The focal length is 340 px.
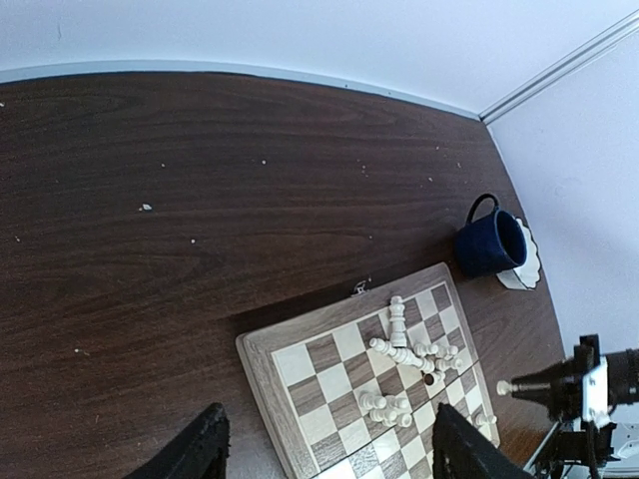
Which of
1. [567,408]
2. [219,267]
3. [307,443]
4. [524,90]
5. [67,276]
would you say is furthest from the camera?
[524,90]

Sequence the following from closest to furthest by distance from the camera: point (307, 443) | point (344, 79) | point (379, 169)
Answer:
point (307, 443), point (379, 169), point (344, 79)

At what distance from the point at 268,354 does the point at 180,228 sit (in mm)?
140

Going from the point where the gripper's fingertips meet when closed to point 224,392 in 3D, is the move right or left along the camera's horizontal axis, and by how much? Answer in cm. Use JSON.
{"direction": "left", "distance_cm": 9.2}

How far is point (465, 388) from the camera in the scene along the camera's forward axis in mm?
382

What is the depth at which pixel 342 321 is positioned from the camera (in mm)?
322

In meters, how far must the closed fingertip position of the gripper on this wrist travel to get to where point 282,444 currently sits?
0.202

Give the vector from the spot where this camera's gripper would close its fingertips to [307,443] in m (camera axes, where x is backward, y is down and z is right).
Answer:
(-0.169, 0.117, -0.020)

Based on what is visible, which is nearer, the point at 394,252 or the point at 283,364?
the point at 283,364

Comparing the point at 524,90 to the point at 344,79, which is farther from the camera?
the point at 524,90

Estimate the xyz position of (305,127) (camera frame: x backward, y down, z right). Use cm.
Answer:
(-40.9, -15.6, -3.0)

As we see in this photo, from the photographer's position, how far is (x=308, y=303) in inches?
13.20

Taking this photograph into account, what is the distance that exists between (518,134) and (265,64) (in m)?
0.634

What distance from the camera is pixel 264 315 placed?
30.8cm

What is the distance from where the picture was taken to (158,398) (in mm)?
235

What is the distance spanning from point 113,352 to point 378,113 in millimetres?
480

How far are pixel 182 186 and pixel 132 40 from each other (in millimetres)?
198

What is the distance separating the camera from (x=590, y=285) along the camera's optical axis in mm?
614

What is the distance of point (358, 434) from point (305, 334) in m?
0.113

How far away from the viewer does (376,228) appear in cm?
41.7

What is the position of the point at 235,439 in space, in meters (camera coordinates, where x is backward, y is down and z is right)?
(-0.256, 0.166, -0.082)

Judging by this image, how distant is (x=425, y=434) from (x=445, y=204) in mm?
345

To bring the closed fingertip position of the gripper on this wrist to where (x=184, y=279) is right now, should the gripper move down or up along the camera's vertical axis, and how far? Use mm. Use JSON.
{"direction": "up", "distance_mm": 27}

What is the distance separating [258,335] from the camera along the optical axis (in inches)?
10.83

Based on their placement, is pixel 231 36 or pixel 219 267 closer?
pixel 219 267

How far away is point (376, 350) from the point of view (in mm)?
322

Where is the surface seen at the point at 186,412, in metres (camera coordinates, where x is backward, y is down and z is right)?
(-0.244, 0.136, -0.119)
